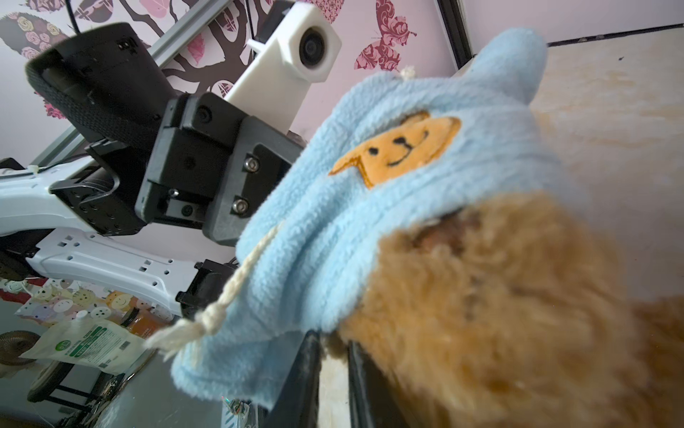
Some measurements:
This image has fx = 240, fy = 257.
Input: Can you tell me whether point (x=193, y=376) or point (x=116, y=125) is closer to the camera? Use a full sentence.
Output: Between point (x=193, y=376) and point (x=116, y=125), the one closer to the camera is point (x=193, y=376).
Input: As seen in the photo, which lies farther from the camera: point (x=89, y=89) or point (x=350, y=102)? Use a full sentence.
Output: Ranking point (x=89, y=89) and point (x=350, y=102) by depth, the farther comes out as point (x=89, y=89).
Input: Which lies at a shorter distance from the camera: point (x=75, y=285) or point (x=465, y=139)? Use a full sentence.
Output: From the camera's viewpoint, the closer of point (x=75, y=285) and point (x=465, y=139) is point (x=465, y=139).
Input: So how far away from us is point (x=78, y=347) in this picture? Use a full sentence.
Output: Point (x=78, y=347) appears at a camera distance of 58.4cm.
